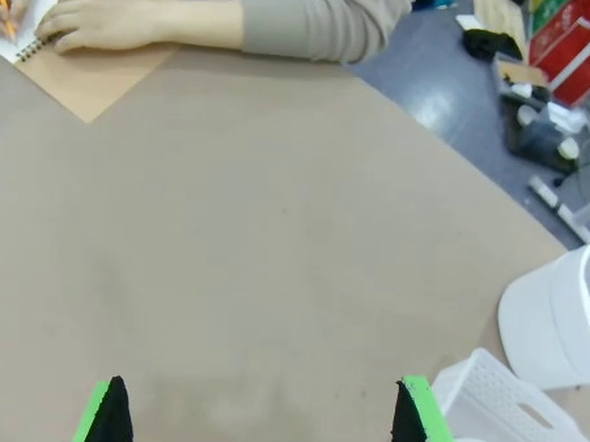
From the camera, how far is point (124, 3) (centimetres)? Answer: 47.5 cm
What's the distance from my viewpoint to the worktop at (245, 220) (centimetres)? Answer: 46.3 cm
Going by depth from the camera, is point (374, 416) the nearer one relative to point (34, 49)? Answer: Yes
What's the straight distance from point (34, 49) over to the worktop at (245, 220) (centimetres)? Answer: 33.6 cm
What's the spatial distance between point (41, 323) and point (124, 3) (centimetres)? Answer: 35.5 cm
